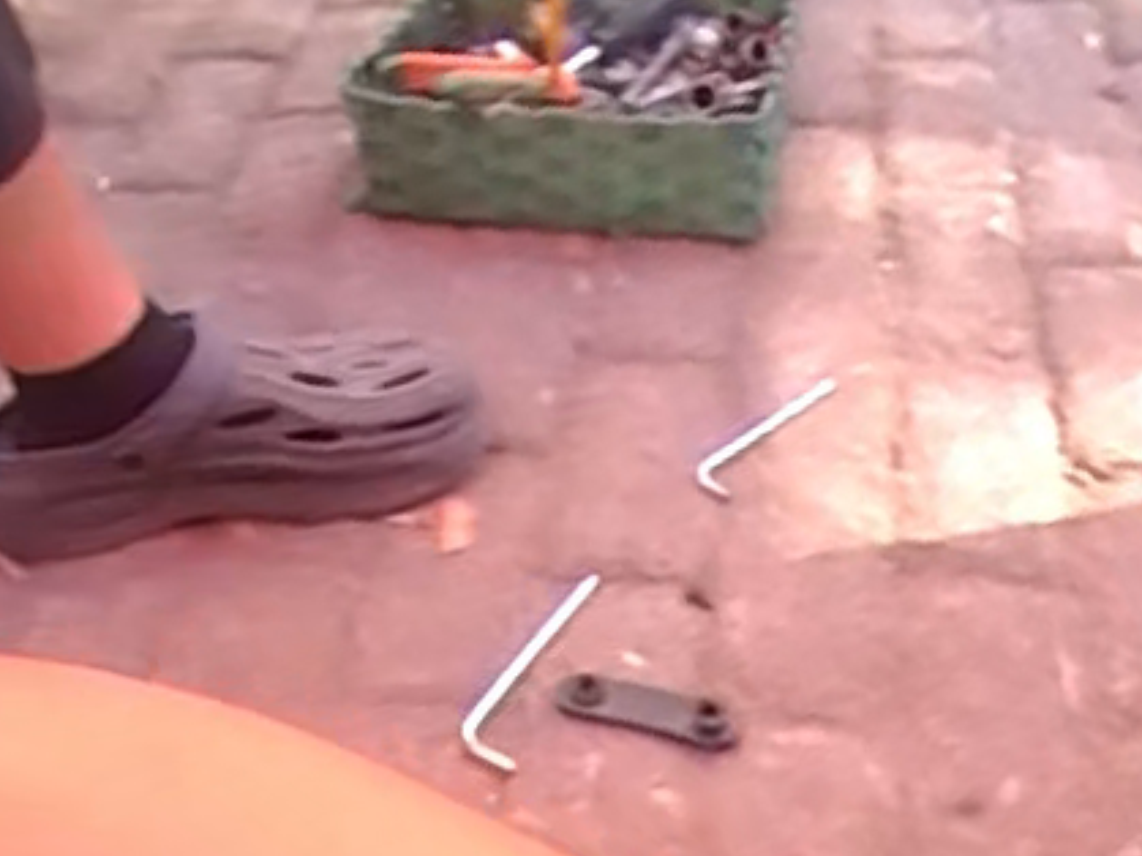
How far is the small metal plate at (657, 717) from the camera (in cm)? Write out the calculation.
Edge pixels: (555, 689), (736, 731)
Physical span ~ 9.6 cm
Span in the image = sqrt((736 - 555)**2 + (731 - 689)**2) = 186 px
Focal length ~ 1630 px
Depth = focal length * physical span / span in the image = 1630 * 9.6 / 186 = 84.1 cm
